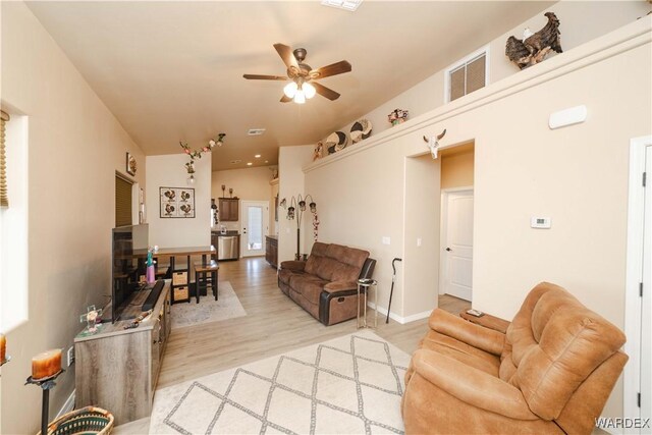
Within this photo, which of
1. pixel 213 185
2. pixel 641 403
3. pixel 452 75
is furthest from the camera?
pixel 213 185

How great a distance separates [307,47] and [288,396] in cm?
318

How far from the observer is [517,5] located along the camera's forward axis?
2.29 meters

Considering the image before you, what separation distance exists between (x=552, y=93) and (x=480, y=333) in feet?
6.67

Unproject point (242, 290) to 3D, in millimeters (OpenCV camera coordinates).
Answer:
(-1668, 1474, 5285)

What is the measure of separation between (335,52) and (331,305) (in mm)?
3001

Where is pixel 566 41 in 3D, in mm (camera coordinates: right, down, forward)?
(2063, -1509, 2252)

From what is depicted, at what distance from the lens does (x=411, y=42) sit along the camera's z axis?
268 cm

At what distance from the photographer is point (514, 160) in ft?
7.93

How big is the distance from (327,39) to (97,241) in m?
3.20

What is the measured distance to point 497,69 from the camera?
275 cm

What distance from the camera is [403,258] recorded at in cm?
370

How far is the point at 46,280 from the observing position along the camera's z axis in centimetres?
182

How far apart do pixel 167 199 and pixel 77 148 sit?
147 inches

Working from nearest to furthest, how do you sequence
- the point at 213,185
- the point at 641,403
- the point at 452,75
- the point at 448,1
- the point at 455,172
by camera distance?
the point at 641,403, the point at 448,1, the point at 452,75, the point at 455,172, the point at 213,185

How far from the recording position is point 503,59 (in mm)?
2699

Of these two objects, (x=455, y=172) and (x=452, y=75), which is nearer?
(x=452, y=75)

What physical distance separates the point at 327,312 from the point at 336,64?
2885mm

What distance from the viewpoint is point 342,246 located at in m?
4.67

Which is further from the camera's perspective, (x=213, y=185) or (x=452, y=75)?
(x=213, y=185)

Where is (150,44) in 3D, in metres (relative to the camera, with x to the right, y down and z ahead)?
(-1.49, -1.47, 2.23)

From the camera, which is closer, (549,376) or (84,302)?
(549,376)

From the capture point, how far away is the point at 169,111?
3629 millimetres
